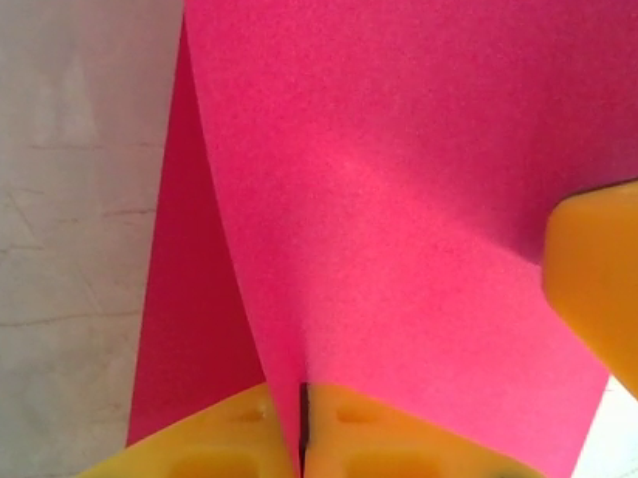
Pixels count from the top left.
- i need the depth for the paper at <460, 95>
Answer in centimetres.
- Roughly 10.3 centimetres from the viewpoint.
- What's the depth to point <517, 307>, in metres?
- 0.128 metres, roughly.
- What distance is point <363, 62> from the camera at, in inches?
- Point <363, 62> sits about 3.6 inches away.
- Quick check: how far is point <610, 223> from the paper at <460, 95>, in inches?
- 1.4 inches or so.
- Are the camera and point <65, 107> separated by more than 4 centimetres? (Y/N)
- Y
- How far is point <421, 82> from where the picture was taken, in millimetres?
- Around 98 millimetres.
